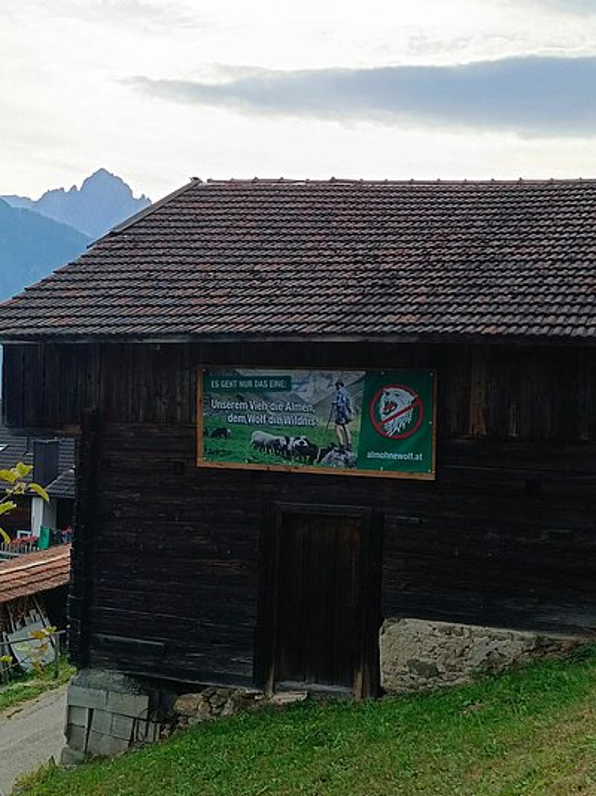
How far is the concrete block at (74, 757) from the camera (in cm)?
1232.8
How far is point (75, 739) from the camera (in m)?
12.33
